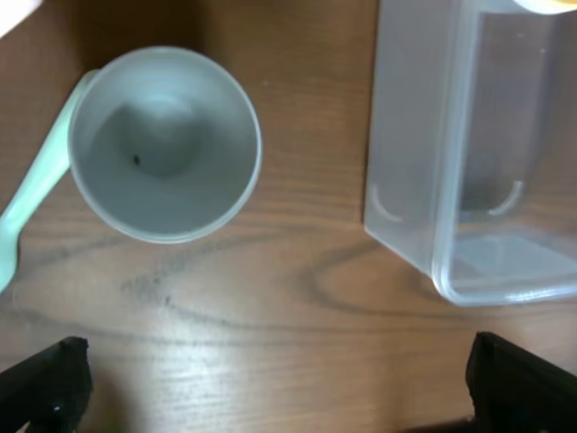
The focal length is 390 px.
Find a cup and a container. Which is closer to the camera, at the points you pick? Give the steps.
Cup: at (165, 143), depth ≈ 23.2 cm
Container: at (510, 175), depth ≈ 32.9 cm
Depths: 23.2 < 32.9
Closer to the camera: cup
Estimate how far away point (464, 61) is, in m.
0.177
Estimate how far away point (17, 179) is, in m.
0.216
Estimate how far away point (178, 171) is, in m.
0.236
